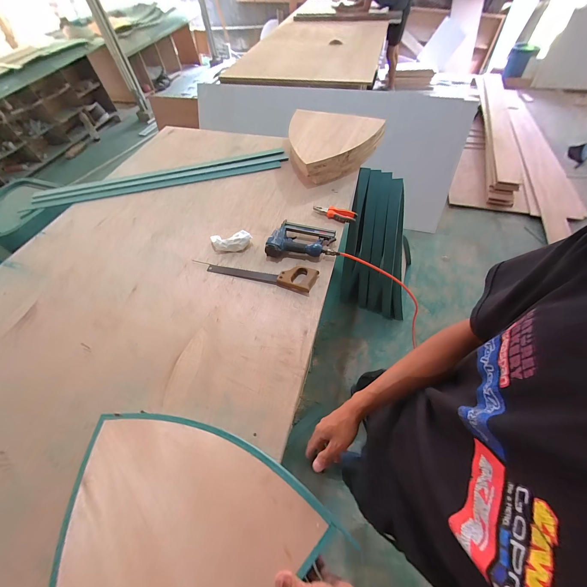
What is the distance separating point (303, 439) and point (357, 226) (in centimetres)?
115.1

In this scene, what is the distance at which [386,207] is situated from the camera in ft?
4.281

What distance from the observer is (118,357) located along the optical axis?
2.359 ft

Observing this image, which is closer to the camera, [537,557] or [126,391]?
[537,557]

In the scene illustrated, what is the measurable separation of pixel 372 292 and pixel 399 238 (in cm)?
37.0

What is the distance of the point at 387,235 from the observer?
1.470m

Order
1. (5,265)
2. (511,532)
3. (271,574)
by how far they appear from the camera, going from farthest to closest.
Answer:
(5,265) → (271,574) → (511,532)

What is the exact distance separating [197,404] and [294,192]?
2.961 feet

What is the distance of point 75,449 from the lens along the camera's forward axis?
1.937 ft

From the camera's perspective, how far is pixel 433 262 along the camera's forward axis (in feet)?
5.896

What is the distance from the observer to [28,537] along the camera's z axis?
0.511 metres

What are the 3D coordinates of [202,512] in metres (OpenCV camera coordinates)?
(-0.179, 0.429, 0.486)

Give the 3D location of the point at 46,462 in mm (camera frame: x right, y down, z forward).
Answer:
(-576, 395, 578)

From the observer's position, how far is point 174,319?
2.569 feet

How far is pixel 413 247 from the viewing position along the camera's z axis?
1824mm

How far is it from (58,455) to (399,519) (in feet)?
2.443

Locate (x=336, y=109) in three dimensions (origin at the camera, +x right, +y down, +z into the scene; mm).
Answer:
(344, -1481, 2003)

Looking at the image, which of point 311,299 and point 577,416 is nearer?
point 577,416

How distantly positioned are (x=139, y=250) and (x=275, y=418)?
31.00 inches

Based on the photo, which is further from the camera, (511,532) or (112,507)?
(112,507)

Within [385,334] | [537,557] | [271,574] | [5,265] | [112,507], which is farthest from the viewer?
[385,334]

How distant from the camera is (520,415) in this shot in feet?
0.689

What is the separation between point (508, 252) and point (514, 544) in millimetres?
2161
